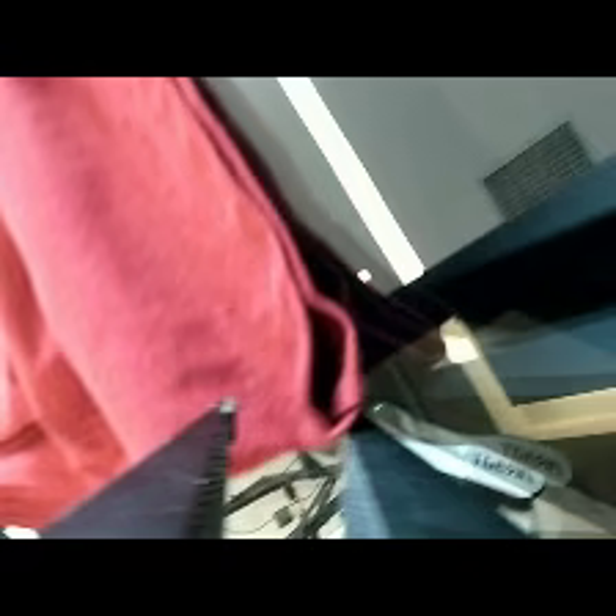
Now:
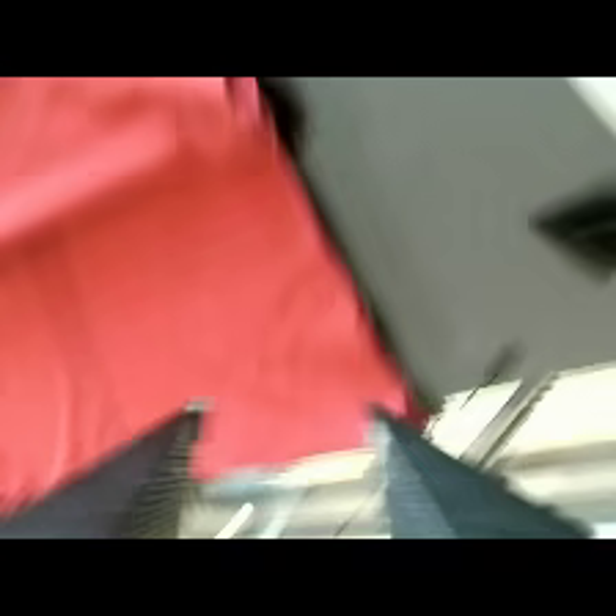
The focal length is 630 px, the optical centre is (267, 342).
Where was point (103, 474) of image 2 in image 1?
on the gripper
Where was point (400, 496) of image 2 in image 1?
on the gripper
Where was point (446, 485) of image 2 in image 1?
on the gripper
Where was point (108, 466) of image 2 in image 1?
on the gripper
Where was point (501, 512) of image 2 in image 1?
on the gripper
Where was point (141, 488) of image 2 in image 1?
on the gripper
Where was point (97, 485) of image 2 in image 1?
on the gripper
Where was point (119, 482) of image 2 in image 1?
on the gripper
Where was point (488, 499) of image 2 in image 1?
on the gripper
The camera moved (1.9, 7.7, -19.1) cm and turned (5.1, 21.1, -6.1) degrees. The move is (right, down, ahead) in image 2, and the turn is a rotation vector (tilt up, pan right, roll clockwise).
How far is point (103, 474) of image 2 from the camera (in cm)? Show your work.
Same point in image 1: it moves with the camera, so can't triangulate
Estimated depth: about 12.0 cm
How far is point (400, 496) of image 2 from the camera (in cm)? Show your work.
Same point in image 1: it moves with the camera, so can't triangulate
Estimated depth: about 13.5 cm
